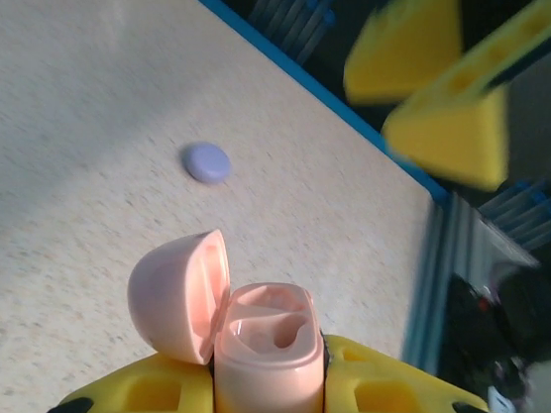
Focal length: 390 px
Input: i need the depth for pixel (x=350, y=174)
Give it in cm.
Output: I'd estimate 57.1 centimetres.
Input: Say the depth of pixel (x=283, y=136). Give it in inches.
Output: The camera is 21.3 inches from pixel (x=283, y=136).
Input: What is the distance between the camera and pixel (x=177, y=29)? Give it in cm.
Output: Pixel (x=177, y=29) sits about 55.6 centimetres away.
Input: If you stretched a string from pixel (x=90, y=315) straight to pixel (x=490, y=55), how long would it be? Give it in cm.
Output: Best guess: 29.2 centimetres.
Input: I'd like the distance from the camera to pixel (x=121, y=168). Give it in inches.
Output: About 14.7 inches.
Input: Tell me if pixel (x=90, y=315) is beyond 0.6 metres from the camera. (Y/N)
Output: N
